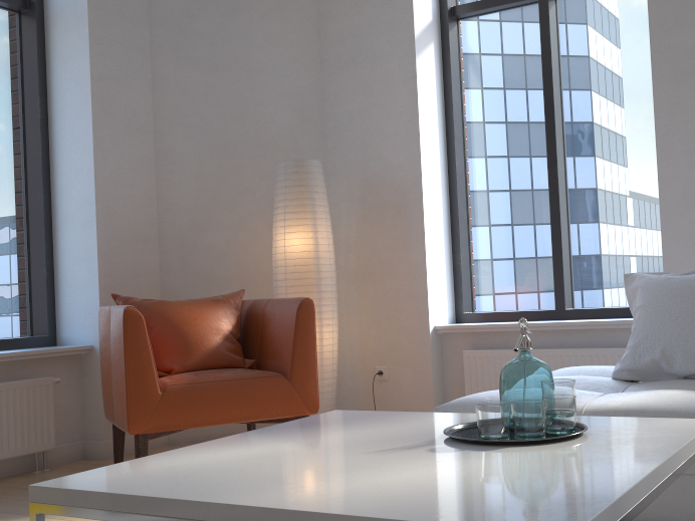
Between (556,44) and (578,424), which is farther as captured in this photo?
(556,44)

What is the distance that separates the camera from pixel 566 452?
178 centimetres

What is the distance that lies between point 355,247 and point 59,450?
1.95 metres

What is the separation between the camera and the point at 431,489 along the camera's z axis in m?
1.51

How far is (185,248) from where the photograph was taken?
5.17 m

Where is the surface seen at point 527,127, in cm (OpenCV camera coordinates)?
(105, -77, 517)

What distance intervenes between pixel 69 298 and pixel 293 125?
63.8 inches

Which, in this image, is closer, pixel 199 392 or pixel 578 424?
pixel 578 424

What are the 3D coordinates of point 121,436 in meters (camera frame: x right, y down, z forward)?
(-1.10, 0.86, 4.38)

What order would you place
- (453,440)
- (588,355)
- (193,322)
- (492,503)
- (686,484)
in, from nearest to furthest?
1. (492,503)
2. (453,440)
3. (686,484)
4. (193,322)
5. (588,355)

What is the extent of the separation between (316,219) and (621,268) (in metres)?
1.70

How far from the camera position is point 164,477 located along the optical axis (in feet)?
5.76

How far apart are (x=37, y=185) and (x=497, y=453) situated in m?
3.79

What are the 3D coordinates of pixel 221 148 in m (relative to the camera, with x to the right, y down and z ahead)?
(-0.73, -0.66, 5.24)

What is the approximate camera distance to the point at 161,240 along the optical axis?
16.9 feet

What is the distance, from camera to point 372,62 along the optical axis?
5.20 meters

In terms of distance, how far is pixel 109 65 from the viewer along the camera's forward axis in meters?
4.92

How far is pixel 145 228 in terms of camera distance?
506 centimetres

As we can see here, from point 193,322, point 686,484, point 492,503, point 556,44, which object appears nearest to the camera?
point 492,503

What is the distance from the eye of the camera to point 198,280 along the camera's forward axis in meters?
5.17

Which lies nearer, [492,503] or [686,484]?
[492,503]

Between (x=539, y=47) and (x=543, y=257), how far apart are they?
4.00ft

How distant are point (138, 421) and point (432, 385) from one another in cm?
183
